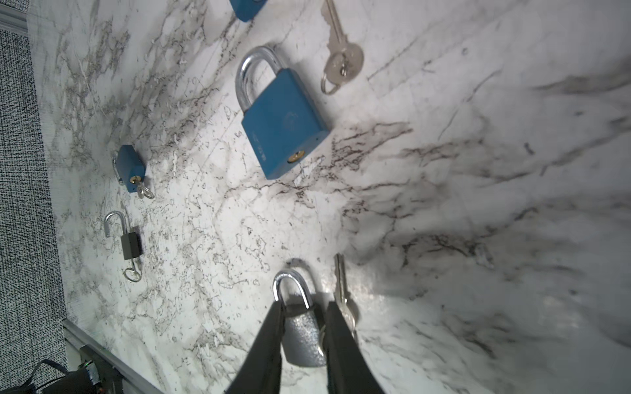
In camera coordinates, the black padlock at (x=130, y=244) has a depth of 10.0 inches.
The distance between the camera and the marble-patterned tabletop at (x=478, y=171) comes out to 3.3 inches.
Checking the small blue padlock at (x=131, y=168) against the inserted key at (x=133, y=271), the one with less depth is the small blue padlock.
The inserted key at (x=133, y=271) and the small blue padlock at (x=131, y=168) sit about 5.3 inches from each other.
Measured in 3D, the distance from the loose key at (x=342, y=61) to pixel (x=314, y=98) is 0.9 inches.
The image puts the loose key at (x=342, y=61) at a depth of 4.3 inches.
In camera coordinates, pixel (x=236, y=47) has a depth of 6.0 inches.
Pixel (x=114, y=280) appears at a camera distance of 12.8 inches.
